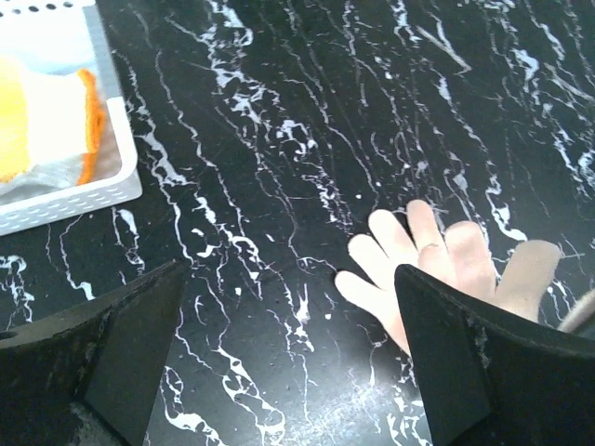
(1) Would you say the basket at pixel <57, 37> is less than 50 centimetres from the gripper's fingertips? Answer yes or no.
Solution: Yes.
